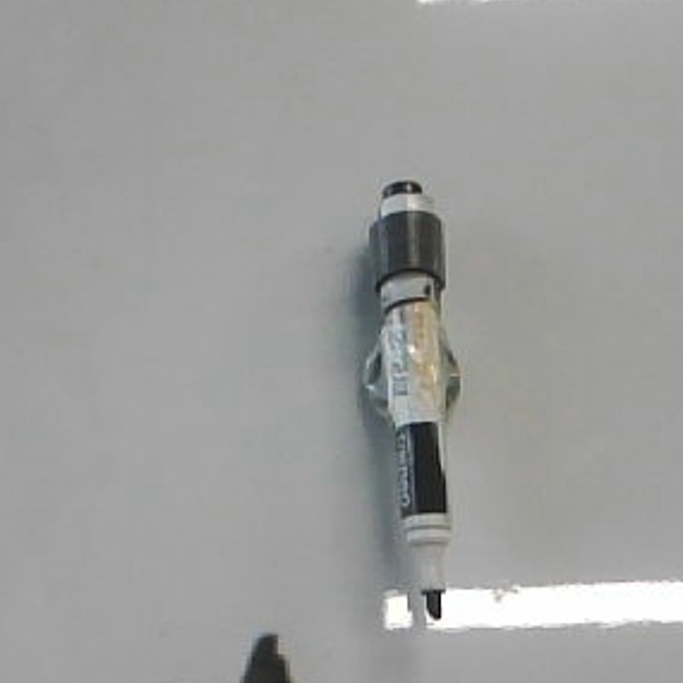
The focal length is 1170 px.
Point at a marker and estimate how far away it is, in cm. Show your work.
Pixel: (415, 384)
Edges: (410, 180), (410, 588)
Apparent span = 588 − 180 = 408 px
Physical span ≈ 12.8 cm
Depth = focal length × physical span ÷ apparent span = 1170 × 12.8 ÷ 408 = 36.7 cm
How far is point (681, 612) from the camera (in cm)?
36.0
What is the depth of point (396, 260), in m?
0.36
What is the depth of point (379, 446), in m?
0.38
